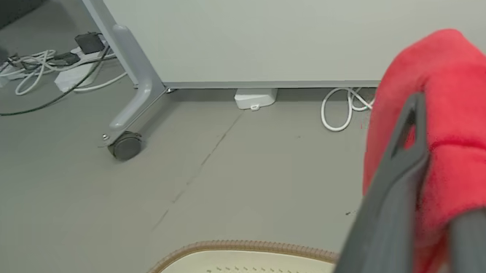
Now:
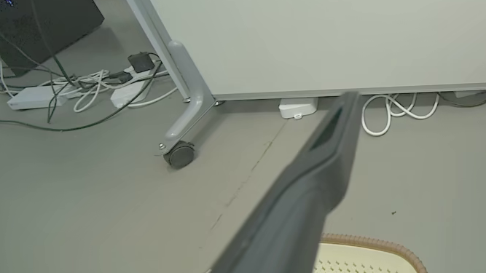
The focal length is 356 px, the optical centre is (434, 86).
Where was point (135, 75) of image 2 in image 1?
[82, 56]
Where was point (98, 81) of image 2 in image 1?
[42, 62]
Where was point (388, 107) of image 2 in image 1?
[350, 100]
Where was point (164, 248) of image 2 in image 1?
[103, 247]
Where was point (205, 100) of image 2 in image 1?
[153, 88]
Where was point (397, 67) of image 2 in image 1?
[358, 60]
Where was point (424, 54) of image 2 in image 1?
[387, 49]
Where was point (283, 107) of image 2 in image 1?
[239, 97]
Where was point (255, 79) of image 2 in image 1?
[207, 68]
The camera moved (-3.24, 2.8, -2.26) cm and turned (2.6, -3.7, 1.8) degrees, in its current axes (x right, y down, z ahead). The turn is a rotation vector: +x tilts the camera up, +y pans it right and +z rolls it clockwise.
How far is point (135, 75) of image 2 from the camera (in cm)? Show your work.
In image 1: (82, 56)
Lens distortion: too large to triangulate
Depth ≈ 119.6 cm
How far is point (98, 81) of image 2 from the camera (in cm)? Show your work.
In image 1: (42, 62)
Lens distortion: too large to triangulate
Depth ≈ 117.3 cm
